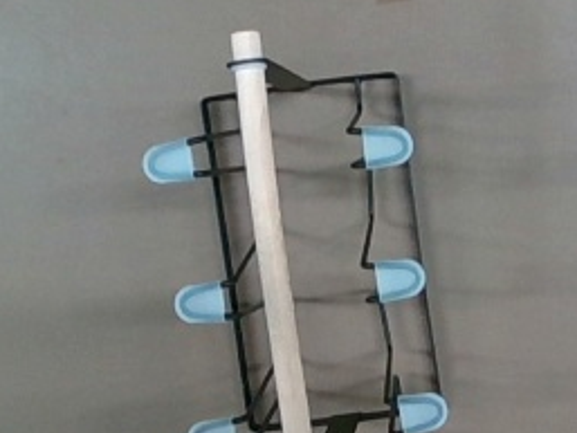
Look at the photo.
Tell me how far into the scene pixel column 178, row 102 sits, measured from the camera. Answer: 59.4 centimetres.
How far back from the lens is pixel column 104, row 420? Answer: 62.0 centimetres.
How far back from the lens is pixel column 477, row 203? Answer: 56.7 centimetres.
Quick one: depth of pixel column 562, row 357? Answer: 56.5 centimetres.
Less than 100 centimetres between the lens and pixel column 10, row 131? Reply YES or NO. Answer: YES.
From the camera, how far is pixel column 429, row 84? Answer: 56.6 centimetres.
